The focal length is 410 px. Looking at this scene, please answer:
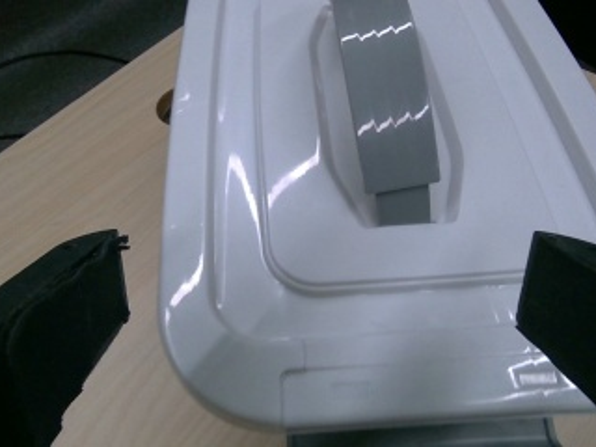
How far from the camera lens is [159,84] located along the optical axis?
0.369 m

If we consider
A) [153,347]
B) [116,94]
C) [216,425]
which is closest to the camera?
[216,425]

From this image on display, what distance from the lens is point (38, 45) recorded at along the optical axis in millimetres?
1423

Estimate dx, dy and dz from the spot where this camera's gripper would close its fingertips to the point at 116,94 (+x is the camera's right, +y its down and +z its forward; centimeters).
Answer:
(-17.3, -12.6, 25.1)

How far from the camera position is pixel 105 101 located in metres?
0.360

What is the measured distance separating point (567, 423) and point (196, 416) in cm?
21.0

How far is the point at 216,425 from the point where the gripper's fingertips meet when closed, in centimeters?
16.7

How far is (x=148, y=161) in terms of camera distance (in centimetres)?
32.5

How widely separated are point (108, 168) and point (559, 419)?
13.79 inches

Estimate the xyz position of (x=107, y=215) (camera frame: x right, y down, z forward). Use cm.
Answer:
(-14.4, -0.6, 30.0)

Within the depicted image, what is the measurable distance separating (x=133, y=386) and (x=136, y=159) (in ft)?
0.580

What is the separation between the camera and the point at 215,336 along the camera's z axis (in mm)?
128

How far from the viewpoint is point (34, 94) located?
1300 mm

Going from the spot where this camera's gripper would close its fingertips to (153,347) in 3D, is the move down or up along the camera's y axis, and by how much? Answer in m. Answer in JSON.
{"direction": "down", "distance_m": 0.070}

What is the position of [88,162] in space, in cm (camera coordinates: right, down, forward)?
(-17.2, -5.0, 32.5)

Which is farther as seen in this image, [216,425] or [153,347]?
[153,347]

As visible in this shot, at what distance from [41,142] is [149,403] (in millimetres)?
242

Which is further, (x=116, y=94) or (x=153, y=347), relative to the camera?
(x=116, y=94)

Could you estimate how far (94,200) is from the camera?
30.7 centimetres

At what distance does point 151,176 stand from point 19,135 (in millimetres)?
1186

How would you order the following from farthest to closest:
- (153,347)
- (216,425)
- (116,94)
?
(116,94) → (153,347) → (216,425)

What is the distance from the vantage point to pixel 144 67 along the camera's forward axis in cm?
38.1

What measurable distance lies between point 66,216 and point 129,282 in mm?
80

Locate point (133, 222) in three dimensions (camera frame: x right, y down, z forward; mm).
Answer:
(-122, -1, 296)

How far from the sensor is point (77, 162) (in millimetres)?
326
